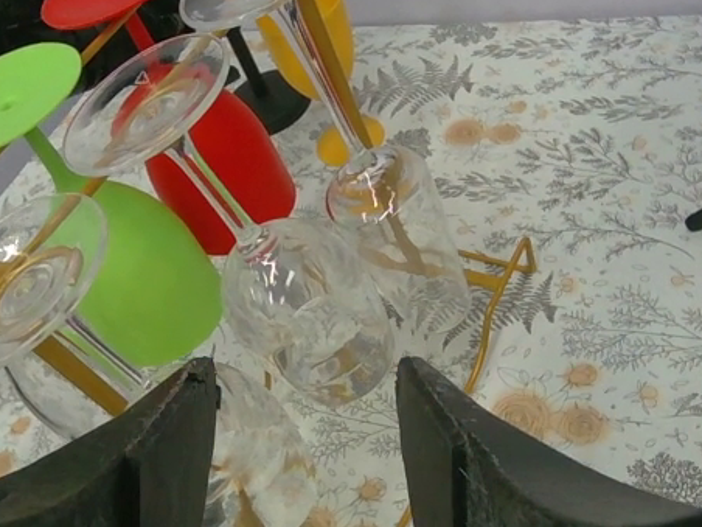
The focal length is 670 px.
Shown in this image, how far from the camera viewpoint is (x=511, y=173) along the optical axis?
636mm

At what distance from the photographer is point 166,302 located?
0.363 m

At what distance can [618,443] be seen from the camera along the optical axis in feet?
1.500

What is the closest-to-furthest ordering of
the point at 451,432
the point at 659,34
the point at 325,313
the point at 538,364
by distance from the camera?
the point at 451,432, the point at 325,313, the point at 538,364, the point at 659,34

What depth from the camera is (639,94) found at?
65.0cm

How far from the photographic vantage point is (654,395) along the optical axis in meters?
0.471

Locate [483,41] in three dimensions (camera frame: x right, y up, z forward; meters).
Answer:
(0.147, 0.247, 0.769)

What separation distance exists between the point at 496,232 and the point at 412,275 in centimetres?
26.2

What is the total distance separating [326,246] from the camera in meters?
0.302

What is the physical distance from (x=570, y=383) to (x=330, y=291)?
268 mm

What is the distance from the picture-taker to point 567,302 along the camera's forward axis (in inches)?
21.04

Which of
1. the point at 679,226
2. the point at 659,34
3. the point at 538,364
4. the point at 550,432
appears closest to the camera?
the point at 550,432

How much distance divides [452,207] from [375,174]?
29.6 cm

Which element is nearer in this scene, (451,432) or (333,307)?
(451,432)

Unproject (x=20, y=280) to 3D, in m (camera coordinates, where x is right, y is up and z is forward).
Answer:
(-0.104, -0.005, 0.205)

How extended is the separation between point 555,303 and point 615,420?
10.5cm

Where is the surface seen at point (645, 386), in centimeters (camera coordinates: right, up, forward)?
(20.4, -8.6, 47.7)

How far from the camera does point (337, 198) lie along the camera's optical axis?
349mm

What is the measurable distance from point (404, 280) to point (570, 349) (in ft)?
0.705

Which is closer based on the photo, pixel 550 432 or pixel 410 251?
pixel 410 251

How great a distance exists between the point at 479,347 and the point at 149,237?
0.284 meters

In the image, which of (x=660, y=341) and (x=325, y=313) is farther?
(x=660, y=341)

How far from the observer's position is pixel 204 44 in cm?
24.7
